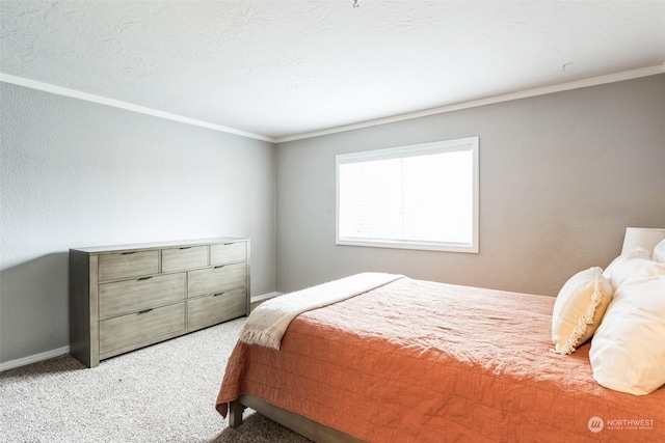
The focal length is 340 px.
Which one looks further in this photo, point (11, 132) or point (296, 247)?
point (296, 247)

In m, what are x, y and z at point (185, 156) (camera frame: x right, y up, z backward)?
(-1.75, 0.78, -4.04)

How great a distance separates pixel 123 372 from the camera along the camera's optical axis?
269 cm

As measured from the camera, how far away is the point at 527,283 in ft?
10.5

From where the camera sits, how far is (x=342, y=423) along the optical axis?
162 cm

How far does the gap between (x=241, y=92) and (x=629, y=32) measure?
293 cm

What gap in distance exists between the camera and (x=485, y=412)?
130cm

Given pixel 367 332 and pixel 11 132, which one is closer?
pixel 367 332

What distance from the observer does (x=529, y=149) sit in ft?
10.4

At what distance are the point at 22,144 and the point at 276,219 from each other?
2963 millimetres

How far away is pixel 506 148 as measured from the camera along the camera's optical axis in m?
3.30

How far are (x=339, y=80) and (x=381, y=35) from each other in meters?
0.76

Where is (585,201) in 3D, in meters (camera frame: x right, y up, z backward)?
(2.20, 0.17, -2.94)

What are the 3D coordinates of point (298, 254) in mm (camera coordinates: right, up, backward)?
(-487, -479, -4879)

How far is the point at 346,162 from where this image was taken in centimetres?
447

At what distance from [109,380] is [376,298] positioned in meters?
2.12

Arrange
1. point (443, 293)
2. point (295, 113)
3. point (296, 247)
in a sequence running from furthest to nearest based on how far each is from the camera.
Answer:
point (296, 247) > point (295, 113) > point (443, 293)

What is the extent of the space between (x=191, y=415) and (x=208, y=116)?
3.11 meters

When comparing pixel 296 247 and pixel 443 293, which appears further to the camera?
pixel 296 247

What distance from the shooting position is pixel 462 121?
3533 mm

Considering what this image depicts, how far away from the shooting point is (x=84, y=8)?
190 centimetres

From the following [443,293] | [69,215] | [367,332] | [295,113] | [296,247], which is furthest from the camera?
[296,247]

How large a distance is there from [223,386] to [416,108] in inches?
125
